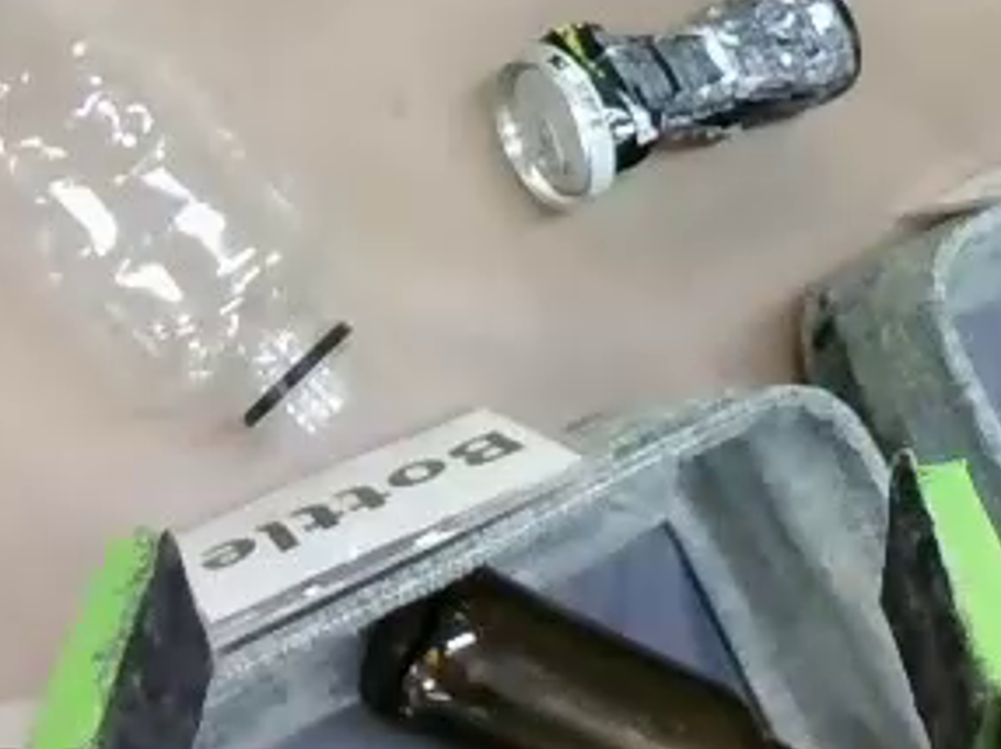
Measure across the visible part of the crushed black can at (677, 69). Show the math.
Real size: about 13.6 cm
Edges: (503, 142), (846, 0)
Apparent size = sqrt((846 - 503)^2 + (142 - 0)^2) = 371 px
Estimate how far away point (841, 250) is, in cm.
47.8
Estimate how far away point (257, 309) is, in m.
0.35
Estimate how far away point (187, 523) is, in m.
0.37
